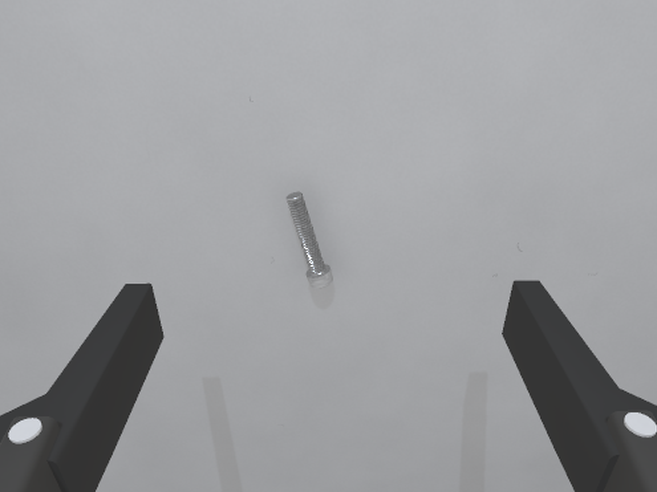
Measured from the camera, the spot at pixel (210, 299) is 16.3 centimetres away.
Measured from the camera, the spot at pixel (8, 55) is 12.9 centimetres away.
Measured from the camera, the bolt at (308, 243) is 14.6 centimetres away.
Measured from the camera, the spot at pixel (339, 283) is 16.0 centimetres away.
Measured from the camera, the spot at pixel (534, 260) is 15.4 centimetres away.
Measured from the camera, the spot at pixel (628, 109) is 13.3 centimetres away.
